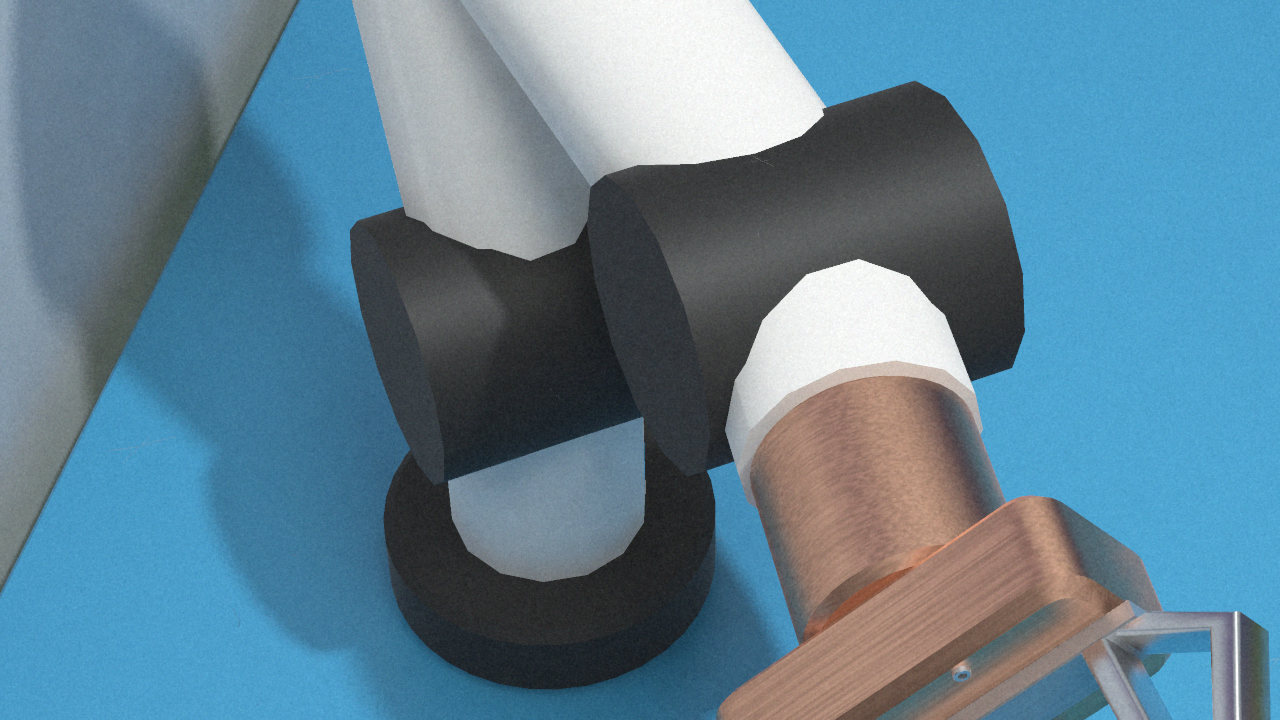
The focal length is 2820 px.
- In terms of distance from the camera, does the spot at (35,202) exceed the spot at (427,345)?
- Yes
- Could you work out the distance between the spot at (240,459) and the spot at (35,202)?
- 12.7 centimetres
- What depth does the camera see the spot at (240,459) at?
- 110.7 centimetres
- What distance is the spot at (409,612) from the camera at?
- 103.7 centimetres
- please estimate depth for the spot at (70,499)
- 109.5 centimetres
